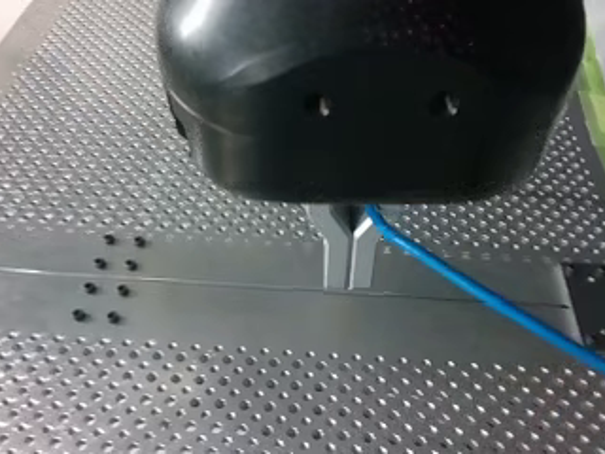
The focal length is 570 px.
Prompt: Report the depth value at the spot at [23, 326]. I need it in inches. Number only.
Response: 20.0

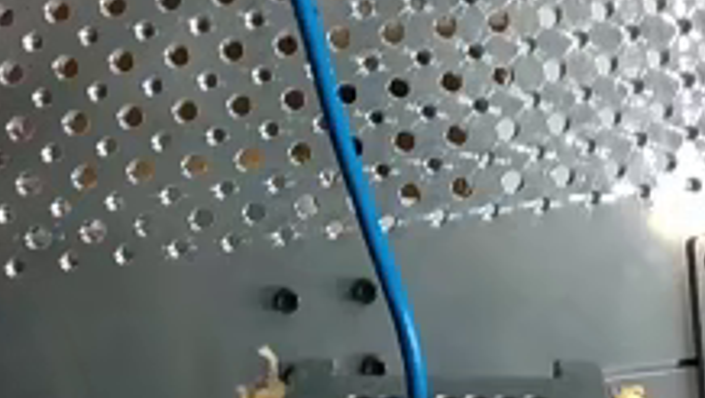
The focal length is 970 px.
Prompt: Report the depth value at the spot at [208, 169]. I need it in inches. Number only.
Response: 14.7

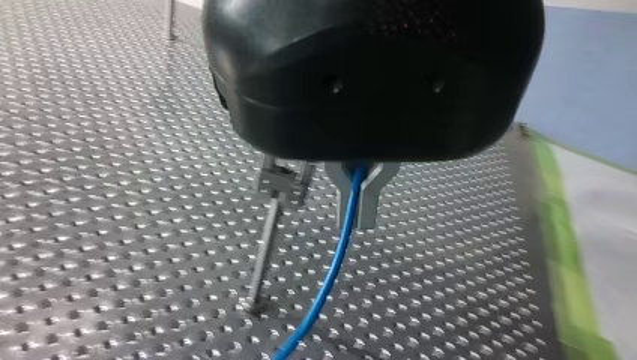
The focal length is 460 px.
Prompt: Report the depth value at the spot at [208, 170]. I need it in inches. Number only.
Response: 17.7

